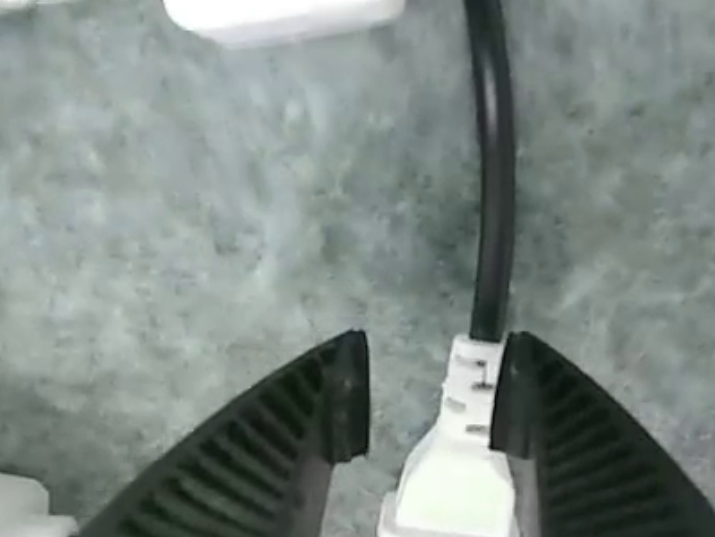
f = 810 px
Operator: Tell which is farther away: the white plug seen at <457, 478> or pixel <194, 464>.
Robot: the white plug seen at <457, 478>
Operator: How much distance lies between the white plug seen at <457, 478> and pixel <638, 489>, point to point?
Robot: 5.1 cm
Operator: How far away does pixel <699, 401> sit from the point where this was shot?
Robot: 13.7 cm
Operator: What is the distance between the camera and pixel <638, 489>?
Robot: 9.2 cm
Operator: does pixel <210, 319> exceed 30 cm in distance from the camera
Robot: no
